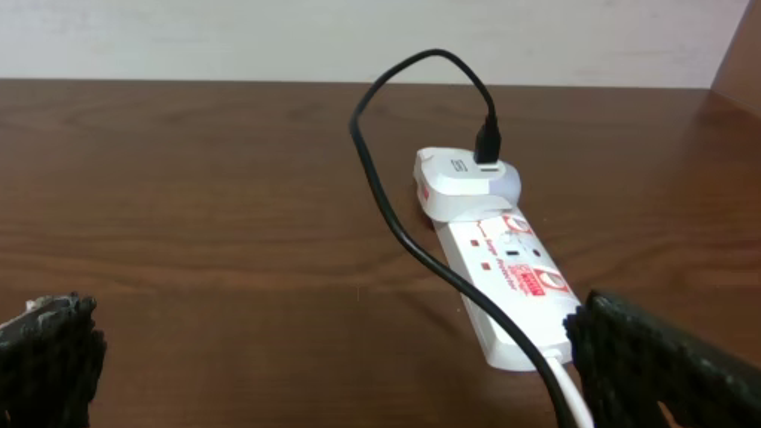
* **tool tip to the white adapter at column 469, row 191 along axis:** 22.3 centimetres.
* **the white adapter at column 469, row 191 horizontal offset from tool tip:** 9.8 centimetres to the right.
